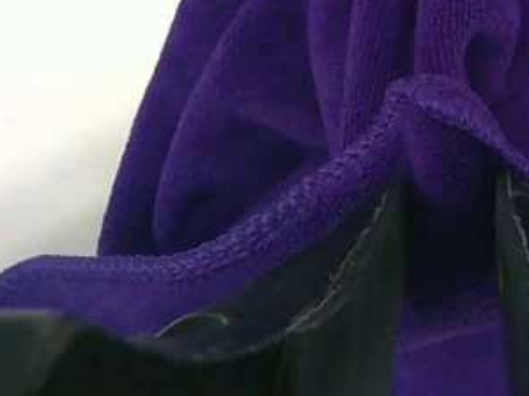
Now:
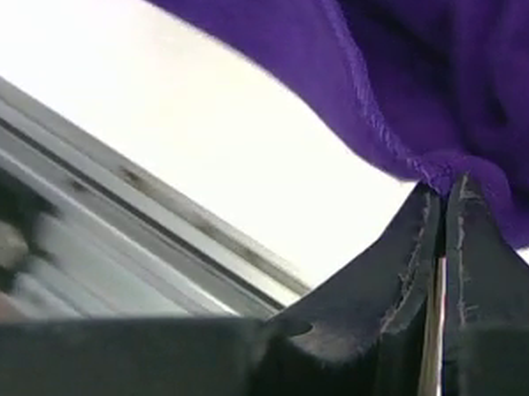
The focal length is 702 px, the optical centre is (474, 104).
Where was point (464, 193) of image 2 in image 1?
on the gripper
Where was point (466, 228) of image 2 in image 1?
on the gripper
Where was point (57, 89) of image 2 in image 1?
out of view
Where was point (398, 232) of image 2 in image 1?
on the gripper
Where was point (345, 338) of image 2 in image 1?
on the gripper
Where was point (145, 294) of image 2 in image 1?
out of view
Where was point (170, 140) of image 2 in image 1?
out of view
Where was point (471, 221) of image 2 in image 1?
on the gripper
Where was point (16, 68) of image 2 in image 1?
out of view
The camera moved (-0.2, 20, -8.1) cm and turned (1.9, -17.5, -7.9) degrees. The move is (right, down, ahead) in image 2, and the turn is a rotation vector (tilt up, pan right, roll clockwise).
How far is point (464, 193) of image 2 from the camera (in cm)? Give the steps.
In image 1: it moves with the camera, so can't triangulate
Estimated depth ≈ 12.9 cm
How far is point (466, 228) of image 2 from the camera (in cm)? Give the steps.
In image 1: it moves with the camera, so can't triangulate
Estimated depth ≈ 11.0 cm
